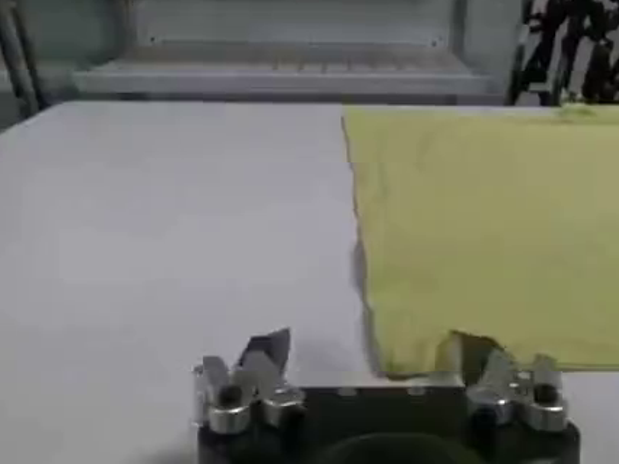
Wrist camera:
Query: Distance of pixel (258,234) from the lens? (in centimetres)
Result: 33.6 cm
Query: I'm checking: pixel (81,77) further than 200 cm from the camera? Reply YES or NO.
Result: NO
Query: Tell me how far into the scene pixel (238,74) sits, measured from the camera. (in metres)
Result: 1.051 m
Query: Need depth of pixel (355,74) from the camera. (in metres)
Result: 1.042 m
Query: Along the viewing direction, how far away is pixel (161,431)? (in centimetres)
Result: 19.8 cm
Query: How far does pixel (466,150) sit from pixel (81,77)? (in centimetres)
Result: 90.6 cm
